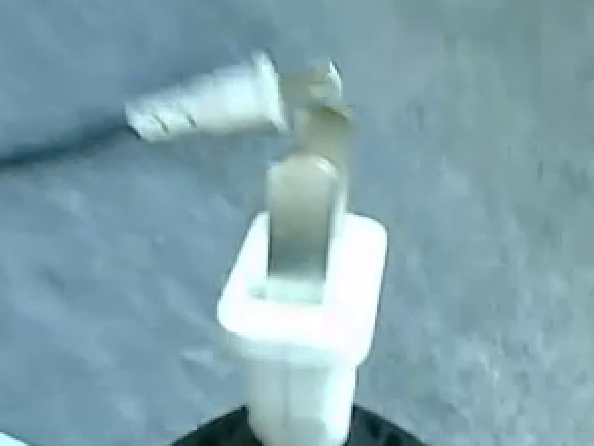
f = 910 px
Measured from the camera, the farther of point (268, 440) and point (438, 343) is point (438, 343).
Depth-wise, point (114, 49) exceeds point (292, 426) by 12.9cm.
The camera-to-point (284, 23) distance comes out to 24.0cm.
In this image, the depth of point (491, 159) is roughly 24.3cm.
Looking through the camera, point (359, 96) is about 24.1cm away.
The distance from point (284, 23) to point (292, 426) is 15.0cm.
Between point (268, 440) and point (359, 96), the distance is 14.2cm.
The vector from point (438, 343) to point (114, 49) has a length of 11.4cm.
